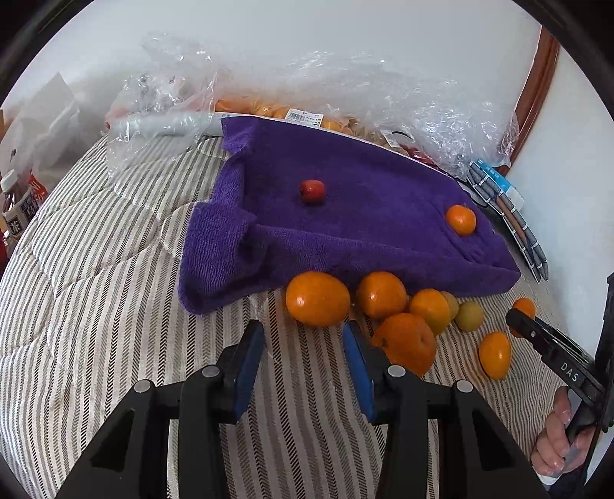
How wide is the small red fruit at (312, 189), for grasping purposes in cm? Leave out the unit. 2.1
How wide must the gripper open to fit around the smooth oval orange fruit at (316, 297) in cm? Leave out the unit. 3.6
Camera distance of the small red fruit at (312, 189) in cm? Leave out the unit. 19.3
I need the actual distance from the tangerine at (380, 293) to the smooth oval orange fruit at (316, 297), not the on-screen one. Use cm. Leave out the unit. 4.2
